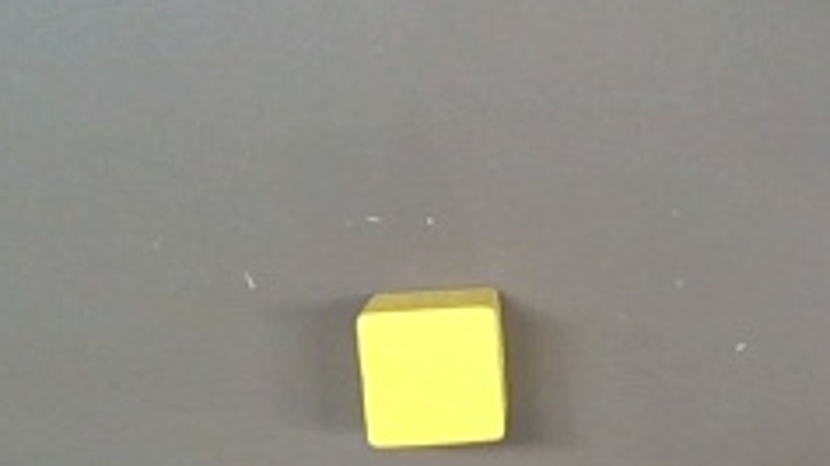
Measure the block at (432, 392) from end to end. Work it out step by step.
Physical size ≈ 5.5 cm
Endpoints: (429, 293), (435, 447)
Apparent size = sqrt((435 - 429)^2 + (447 - 293)^2) = 154 px
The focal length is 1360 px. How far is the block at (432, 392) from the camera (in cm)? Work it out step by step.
Distance from the camera = focal length * physical size / apparent size = 1360 * 5.5 / 154 = 48.6 cm
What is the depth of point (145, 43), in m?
0.51
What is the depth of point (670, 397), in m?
0.54
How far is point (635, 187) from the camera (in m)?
0.52
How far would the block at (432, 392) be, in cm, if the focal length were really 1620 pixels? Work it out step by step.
Distance from the camera = focal length * physical size / apparent size = 1620 * 5.5 / 154 = 57.9 cm
